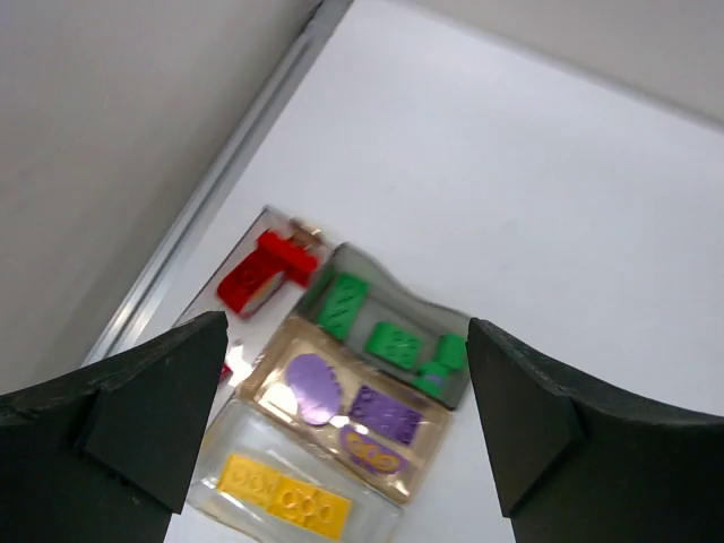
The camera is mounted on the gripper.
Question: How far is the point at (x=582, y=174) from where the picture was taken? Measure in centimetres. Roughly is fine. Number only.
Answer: 53

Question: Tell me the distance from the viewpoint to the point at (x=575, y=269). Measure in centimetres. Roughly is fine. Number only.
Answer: 49

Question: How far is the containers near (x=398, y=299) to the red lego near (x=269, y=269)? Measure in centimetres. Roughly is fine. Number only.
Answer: 13

